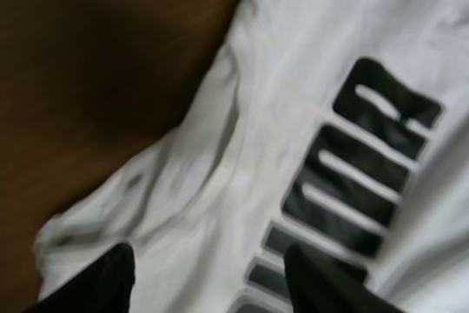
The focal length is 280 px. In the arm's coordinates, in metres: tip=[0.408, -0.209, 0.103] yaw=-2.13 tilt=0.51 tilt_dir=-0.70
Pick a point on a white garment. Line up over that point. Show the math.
White garment: pixel (188, 203)
Going straight down, the gripper lands at: (196, 210)
Error right in the picture ≈ -0.006 m
Error up in the picture ≈ 0.006 m
Picture right, in the arm's axes = (cos(yaw), sin(yaw)) = (cos(-2.13), sin(-2.13)) = (-0.531, -0.848)
Picture up, in the arm's axes = (-sin(yaw), cos(yaw)) = (0.848, -0.531)
Move = error right × picture right + error up × picture up = -0.006 × (-0.531, -0.848) + 0.006 × (0.848, -0.531) = (0.008, 0.002) m
Goal = tip + move = (0.408, -0.209) + (0.008, 0.002) = (0.416, -0.207) m
Length of the move = √(0.008² + 0.002²) = 0.008 m
Lined up already (within 0.02 m)? 0.008 < 0.02, so yes
